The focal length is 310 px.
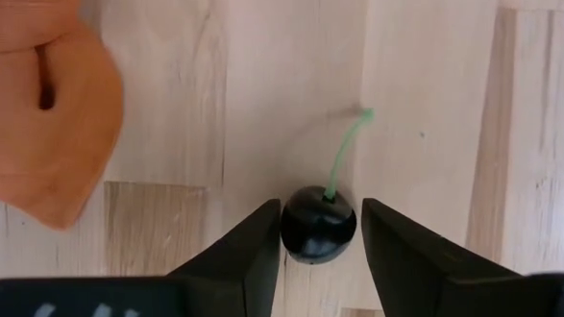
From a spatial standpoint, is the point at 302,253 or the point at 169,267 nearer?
the point at 302,253

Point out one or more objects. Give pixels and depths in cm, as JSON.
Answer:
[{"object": "dark toy cherry", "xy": [318, 229], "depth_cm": 9.6}, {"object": "green stem", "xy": [343, 149], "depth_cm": 11.2}]

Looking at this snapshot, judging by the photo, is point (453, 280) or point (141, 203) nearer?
point (453, 280)

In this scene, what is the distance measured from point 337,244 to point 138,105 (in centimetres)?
8.4

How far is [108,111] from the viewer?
10.5 cm

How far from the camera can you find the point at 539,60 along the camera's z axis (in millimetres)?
105

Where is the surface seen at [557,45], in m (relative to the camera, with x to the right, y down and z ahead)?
(0.097, -0.040, 0.104)

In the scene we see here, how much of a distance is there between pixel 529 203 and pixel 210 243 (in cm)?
12.1

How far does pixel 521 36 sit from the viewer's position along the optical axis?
0.342 ft

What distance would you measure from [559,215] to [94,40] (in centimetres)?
17.4

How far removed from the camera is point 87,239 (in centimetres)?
12.0

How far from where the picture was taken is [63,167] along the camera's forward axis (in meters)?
0.106

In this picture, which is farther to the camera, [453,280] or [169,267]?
[169,267]

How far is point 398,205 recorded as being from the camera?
0.373 feet

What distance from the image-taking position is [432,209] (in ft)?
0.372

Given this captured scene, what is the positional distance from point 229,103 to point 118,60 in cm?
4.1

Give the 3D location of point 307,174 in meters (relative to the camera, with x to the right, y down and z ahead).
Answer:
(0.010, 0.006, 0.114)

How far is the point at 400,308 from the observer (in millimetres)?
75
